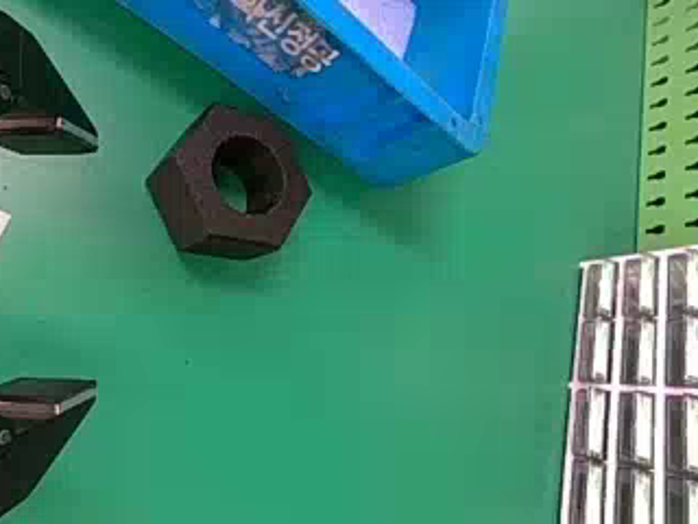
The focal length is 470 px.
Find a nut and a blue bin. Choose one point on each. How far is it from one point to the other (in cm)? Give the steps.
Nut: at (236, 140), depth ≈ 30.0 cm
Blue bin: at (393, 108), depth ≈ 32.9 cm
Gap across the image ≈ 11.0 cm
Depth gap = 32.9 - 30.0 = 2.9 cm
Distance = √(gap across the image² + depth gap²) = √(11.0² + 2.9²) = 11.4 cm
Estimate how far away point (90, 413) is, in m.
0.264
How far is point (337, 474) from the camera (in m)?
0.353
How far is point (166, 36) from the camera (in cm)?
32.5
